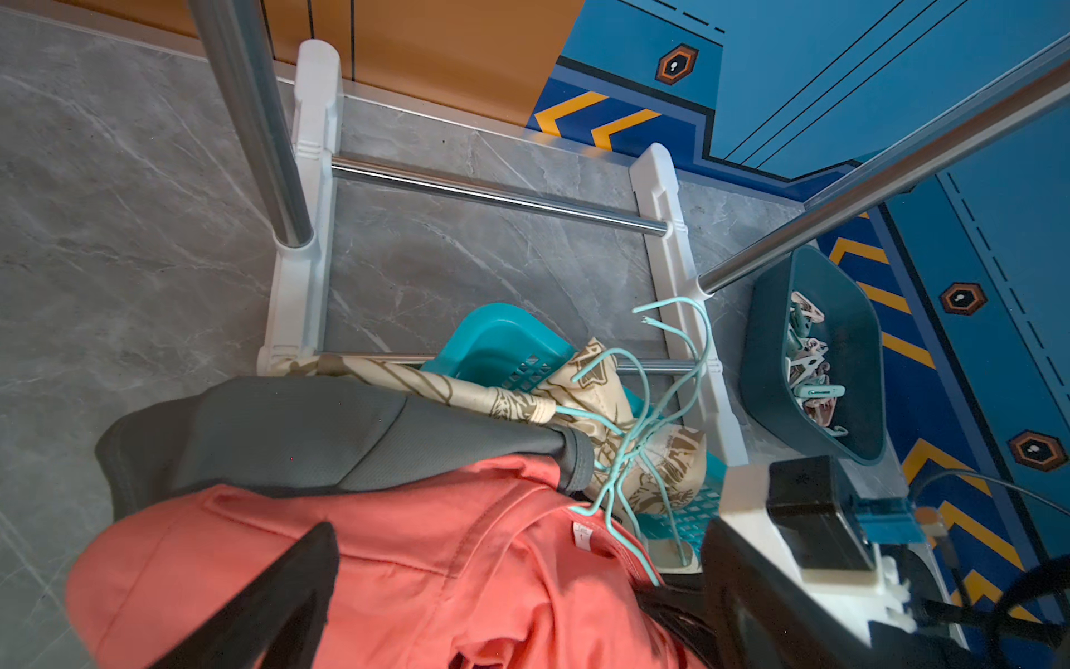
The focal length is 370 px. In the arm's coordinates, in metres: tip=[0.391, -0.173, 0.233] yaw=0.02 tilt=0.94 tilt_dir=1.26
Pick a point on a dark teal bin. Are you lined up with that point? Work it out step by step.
Dark teal bin: at (774, 412)
Going straight down, the gripper lands at: (446, 521)
Gap right in the picture: about 0.378 m
Gap up in the picture: about 0.088 m
Picture right, in the arm's axes = (cos(yaw), sin(yaw)) = (cos(0.02), sin(0.02)) = (1.000, 0.020)
Picture up, in the arm's axes = (-sin(yaw), cos(yaw)) = (-0.020, 1.000)
Move = gap right * picture right + gap up * picture up = 0.378 * (1.000, 0.020) + 0.088 * (-0.020, 1.000) = (0.376, 0.096) m
Target = tip + move = (0.391, -0.173) + (0.376, 0.096) = (0.767, -0.077) m
Length of the move = sqrt(0.376^2 + 0.096^2) = 0.388 m
Lined up (within 0.02 m)? 0.388 >= 0.02, so no
